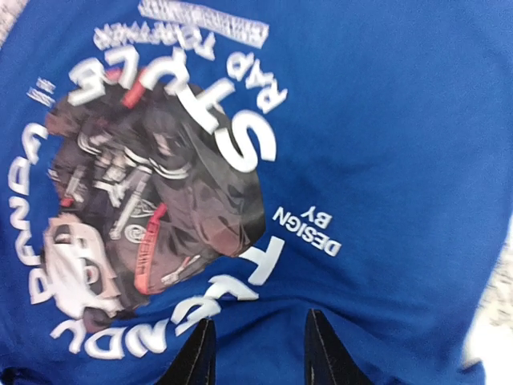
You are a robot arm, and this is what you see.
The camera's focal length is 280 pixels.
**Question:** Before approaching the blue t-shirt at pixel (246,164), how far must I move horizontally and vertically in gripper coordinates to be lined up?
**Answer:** 0.1 inches to the left; 1.5 inches up

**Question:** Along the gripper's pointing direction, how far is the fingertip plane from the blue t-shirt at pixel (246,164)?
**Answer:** 2.7 inches

